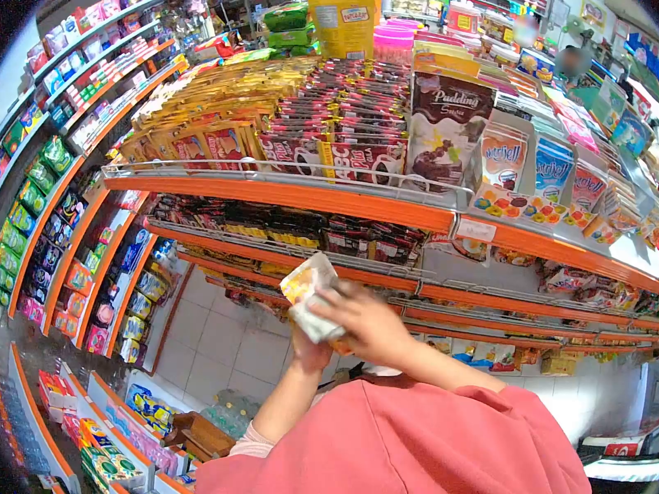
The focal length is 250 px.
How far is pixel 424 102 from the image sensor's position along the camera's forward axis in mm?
227

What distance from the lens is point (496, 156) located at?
280 mm

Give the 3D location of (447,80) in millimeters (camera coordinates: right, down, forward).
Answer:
(118, -172, 197)

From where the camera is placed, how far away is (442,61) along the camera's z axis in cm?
25.7

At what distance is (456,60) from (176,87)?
701mm

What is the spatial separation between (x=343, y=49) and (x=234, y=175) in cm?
40.9

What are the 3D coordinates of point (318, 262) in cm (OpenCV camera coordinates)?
(-1.9, 2.6, 43.1)

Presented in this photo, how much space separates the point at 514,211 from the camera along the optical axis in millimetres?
276

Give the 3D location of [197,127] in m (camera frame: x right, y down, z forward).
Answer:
(-0.214, -0.193, 0.336)

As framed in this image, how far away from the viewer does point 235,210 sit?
0.55 m

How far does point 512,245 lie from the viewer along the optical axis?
31.4 cm

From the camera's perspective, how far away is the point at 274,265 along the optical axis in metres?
0.71

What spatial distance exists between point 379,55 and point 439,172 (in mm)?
416

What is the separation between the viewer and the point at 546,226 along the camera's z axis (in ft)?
0.92

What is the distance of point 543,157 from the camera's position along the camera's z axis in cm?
24.1
